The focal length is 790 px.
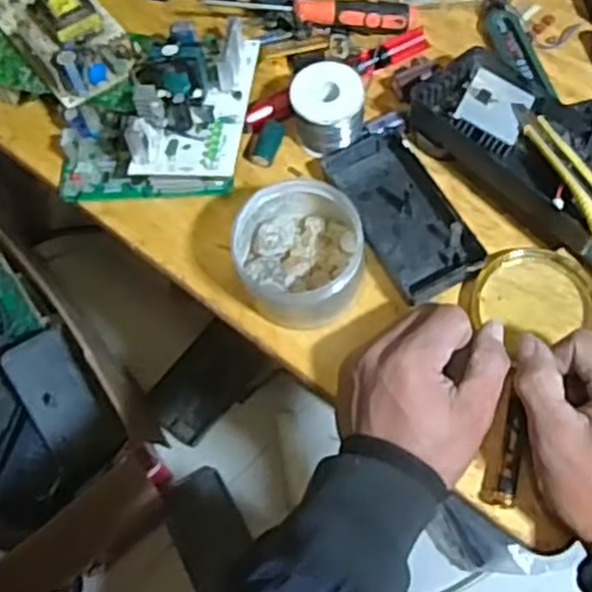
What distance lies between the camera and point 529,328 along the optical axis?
1.729 feet

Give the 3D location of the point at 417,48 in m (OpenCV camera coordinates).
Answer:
(0.100, -0.203, 0.616)

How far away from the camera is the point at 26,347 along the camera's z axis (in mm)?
968

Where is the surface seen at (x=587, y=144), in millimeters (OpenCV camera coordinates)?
(211, -110, 535)

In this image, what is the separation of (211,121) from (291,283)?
0.446 feet

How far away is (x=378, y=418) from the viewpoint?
1.490ft

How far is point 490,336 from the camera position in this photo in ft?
1.53

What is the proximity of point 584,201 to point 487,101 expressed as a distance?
0.11 meters

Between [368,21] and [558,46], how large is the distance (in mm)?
159

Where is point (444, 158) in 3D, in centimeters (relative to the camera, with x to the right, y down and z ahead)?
(11.1, -10.3, 56.3)

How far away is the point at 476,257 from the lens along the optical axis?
0.53 metres

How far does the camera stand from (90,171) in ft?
1.94

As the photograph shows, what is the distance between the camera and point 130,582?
1.00m

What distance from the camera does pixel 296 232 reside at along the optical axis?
544 millimetres

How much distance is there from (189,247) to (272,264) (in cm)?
7.2

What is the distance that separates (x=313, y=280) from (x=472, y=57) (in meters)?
0.21

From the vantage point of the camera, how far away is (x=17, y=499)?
0.94 metres
